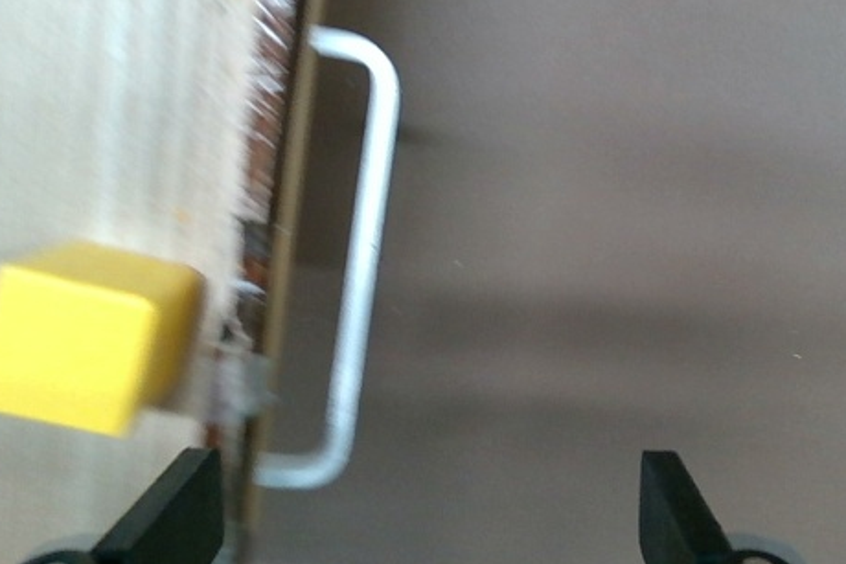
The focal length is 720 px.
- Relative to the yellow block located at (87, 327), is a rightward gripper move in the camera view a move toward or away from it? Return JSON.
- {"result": "away from"}
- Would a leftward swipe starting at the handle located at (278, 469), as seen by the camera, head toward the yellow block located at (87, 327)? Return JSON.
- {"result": "yes"}
